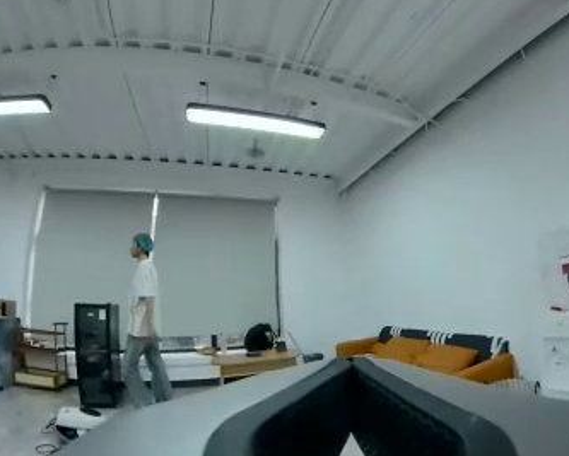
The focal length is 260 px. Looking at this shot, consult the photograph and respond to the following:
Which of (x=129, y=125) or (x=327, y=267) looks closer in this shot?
(x=129, y=125)

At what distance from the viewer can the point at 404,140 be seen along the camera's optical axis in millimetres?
2600

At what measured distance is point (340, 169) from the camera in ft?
11.919

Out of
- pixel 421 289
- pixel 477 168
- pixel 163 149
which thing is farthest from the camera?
pixel 163 149

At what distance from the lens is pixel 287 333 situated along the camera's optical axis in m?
3.344

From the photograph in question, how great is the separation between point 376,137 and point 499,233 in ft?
5.907

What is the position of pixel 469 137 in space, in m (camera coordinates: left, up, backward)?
(-1.522, 0.796, -1.747)

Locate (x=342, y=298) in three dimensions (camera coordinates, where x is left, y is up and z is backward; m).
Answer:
(-0.823, -1.033, -3.615)

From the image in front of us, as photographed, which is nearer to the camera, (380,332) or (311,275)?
(380,332)

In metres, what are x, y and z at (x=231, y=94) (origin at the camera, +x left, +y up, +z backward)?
(0.506, 1.176, -2.203)

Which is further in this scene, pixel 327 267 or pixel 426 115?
pixel 327 267

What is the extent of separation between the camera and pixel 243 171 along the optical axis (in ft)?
12.003

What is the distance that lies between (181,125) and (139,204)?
1376mm

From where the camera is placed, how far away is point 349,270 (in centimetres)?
370.1

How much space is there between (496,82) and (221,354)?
4026 millimetres

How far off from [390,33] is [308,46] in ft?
1.997

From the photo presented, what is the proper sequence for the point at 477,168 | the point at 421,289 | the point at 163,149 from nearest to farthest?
the point at 477,168
the point at 421,289
the point at 163,149

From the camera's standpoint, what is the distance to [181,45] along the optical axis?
167.4 centimetres

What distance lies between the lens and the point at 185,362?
291.9 centimetres

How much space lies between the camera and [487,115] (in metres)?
1.554

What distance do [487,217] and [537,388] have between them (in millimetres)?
1261

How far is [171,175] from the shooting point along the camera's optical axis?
134.12 inches

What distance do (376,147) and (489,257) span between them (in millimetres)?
1857
